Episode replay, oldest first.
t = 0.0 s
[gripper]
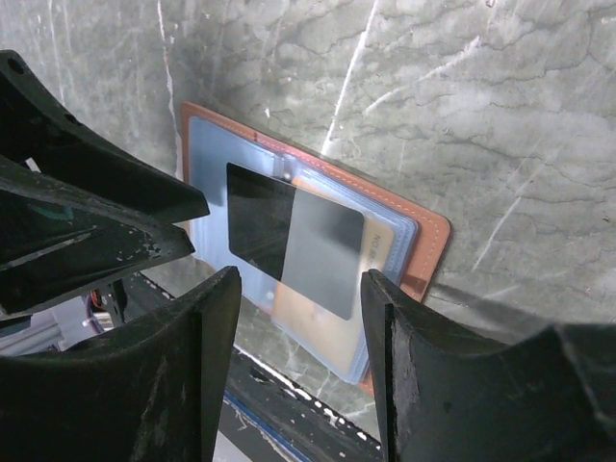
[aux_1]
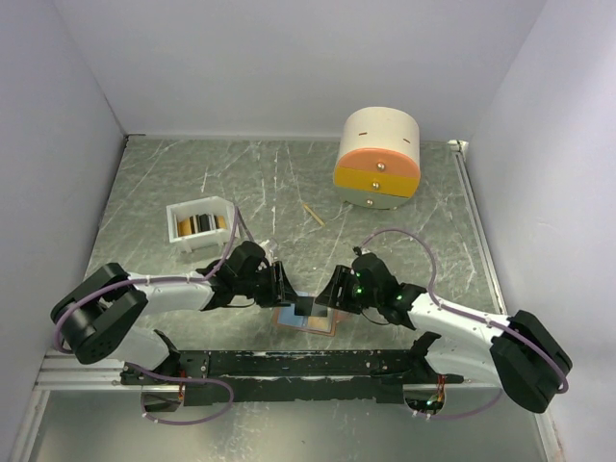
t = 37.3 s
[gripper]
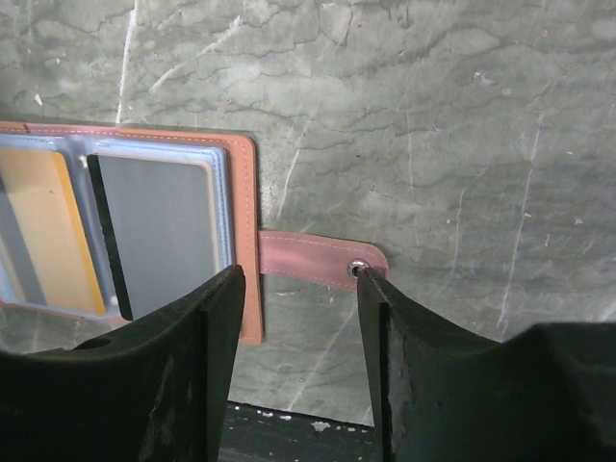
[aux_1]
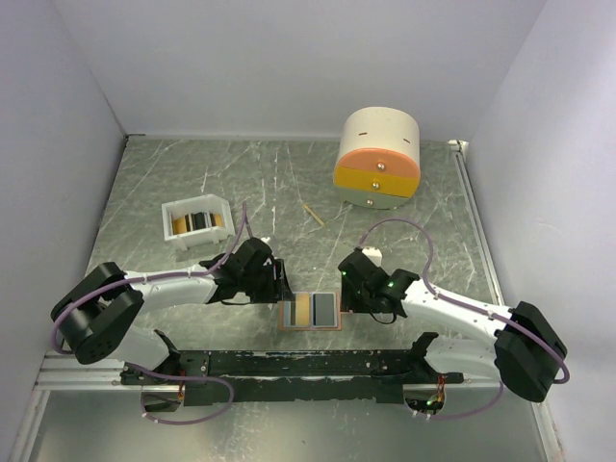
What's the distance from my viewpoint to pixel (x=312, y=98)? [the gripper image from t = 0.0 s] 6.3in
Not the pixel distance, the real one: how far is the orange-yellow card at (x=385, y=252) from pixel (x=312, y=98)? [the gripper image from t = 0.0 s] 2.8in
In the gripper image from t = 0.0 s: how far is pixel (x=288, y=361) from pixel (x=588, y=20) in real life 8.4in
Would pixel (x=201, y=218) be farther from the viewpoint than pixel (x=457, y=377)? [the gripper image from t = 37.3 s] Yes
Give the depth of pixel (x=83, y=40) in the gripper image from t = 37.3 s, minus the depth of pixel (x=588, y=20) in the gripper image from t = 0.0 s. 2.0in
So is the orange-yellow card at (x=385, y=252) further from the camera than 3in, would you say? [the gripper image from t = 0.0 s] Yes
